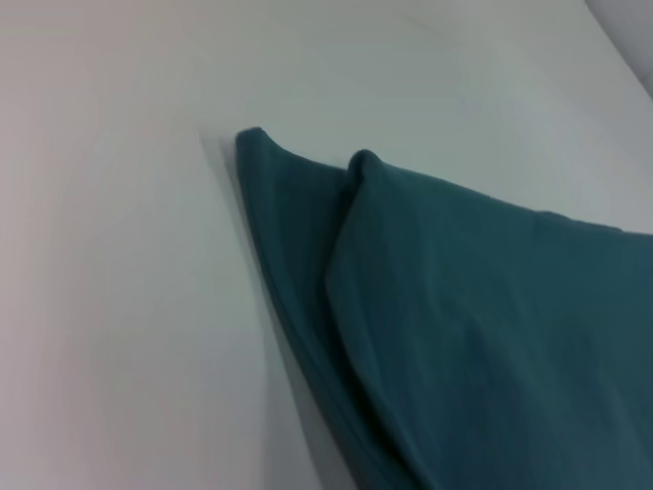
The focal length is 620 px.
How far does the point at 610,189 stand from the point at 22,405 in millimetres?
552

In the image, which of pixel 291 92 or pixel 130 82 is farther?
pixel 291 92

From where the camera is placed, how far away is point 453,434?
265 mm

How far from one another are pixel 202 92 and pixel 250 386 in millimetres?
145

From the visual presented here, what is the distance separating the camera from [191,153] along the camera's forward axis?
263mm

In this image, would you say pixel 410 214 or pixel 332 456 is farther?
pixel 410 214

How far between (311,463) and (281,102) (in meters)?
0.189

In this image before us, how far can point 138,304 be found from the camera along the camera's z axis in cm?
20.7

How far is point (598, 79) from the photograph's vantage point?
32.08 inches

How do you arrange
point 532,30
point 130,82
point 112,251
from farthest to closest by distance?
1. point 532,30
2. point 130,82
3. point 112,251

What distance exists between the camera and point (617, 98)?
82.1cm

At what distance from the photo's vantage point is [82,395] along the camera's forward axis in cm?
17.9

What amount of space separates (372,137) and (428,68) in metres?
0.142

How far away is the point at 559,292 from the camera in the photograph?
399 millimetres

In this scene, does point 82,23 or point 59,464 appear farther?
point 82,23

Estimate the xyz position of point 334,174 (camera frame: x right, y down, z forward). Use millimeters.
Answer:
(7, -38, 309)

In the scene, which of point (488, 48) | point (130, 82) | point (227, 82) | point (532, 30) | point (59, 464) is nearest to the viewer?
point (59, 464)

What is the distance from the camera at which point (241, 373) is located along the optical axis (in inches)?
8.53

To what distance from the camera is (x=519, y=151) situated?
496 millimetres

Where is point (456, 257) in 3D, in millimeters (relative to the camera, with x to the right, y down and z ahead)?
(76, 5, 346)

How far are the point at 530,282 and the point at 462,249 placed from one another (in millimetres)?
58

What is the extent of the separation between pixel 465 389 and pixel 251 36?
0.218m

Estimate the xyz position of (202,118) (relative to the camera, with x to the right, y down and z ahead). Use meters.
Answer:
(-0.053, -0.059, 0.280)
